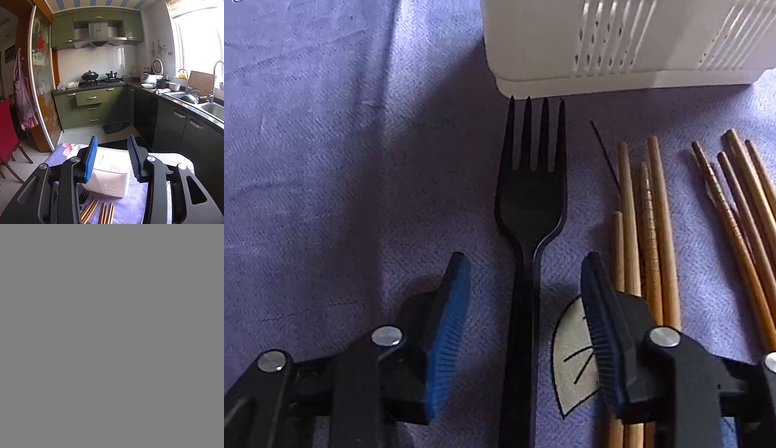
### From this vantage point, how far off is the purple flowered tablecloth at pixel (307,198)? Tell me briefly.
Looks like 146 mm.

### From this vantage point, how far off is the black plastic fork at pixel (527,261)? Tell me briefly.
Looks like 131 mm.

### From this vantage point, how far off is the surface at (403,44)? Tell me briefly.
Looks like 163 mm.

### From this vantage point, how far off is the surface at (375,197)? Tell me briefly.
Looks like 145 mm.

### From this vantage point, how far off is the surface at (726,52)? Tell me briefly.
Looks like 122 mm.

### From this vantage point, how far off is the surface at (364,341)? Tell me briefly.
Looks like 82 mm.

